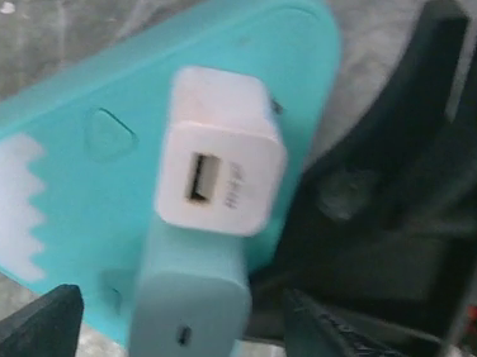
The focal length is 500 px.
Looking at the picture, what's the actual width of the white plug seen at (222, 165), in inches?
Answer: 1.0in.
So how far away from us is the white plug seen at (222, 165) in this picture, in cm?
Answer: 10.4cm.
